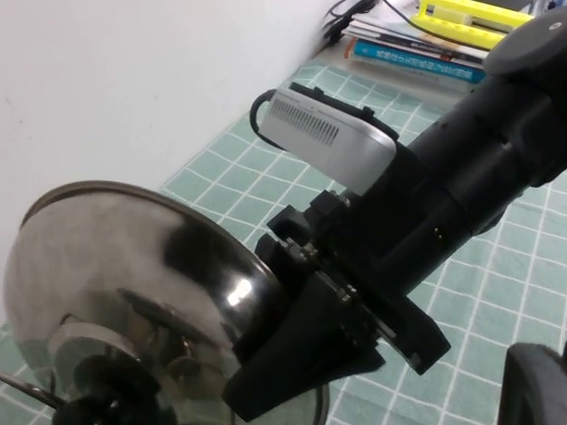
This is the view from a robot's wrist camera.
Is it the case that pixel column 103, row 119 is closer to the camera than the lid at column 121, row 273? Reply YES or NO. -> NO
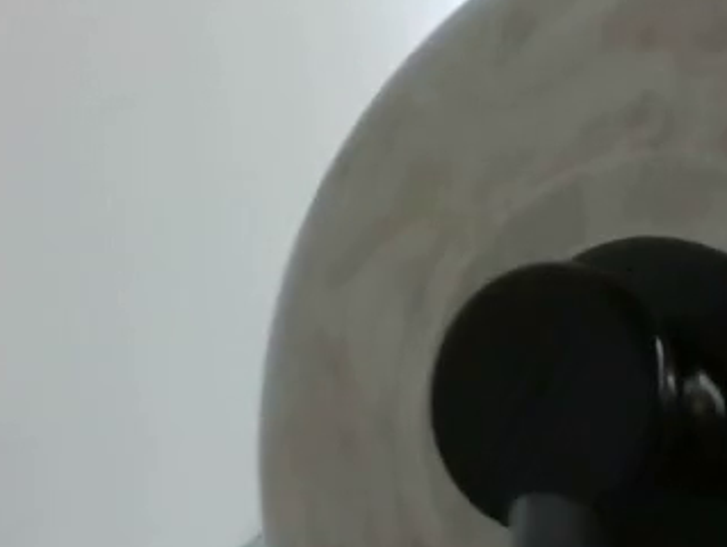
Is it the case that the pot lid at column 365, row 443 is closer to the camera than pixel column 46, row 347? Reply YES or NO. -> YES
